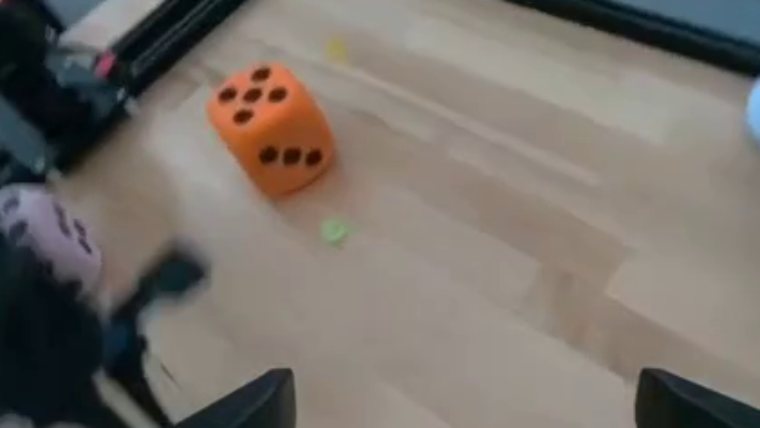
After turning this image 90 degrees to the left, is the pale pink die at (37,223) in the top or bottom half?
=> bottom
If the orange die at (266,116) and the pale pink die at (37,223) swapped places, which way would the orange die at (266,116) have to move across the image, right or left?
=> left
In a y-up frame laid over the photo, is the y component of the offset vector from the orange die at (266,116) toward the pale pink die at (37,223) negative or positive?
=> negative
